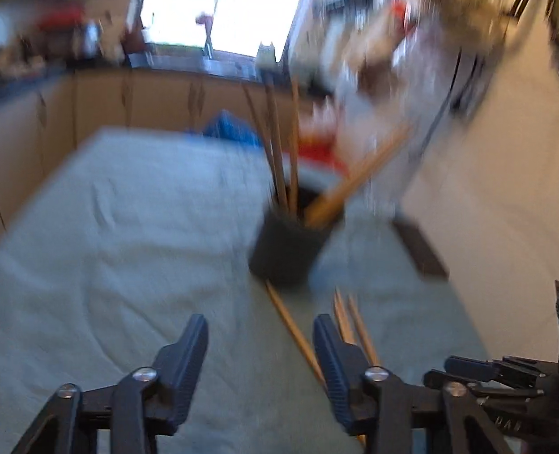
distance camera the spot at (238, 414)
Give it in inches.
7.1 inches
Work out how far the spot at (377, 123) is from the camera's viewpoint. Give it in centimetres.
96.6 centimetres
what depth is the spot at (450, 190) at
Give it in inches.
23.9 inches
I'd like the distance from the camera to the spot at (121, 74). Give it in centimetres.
110.0 centimetres
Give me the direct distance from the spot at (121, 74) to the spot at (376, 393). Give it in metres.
1.580 metres
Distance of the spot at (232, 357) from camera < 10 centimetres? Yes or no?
No
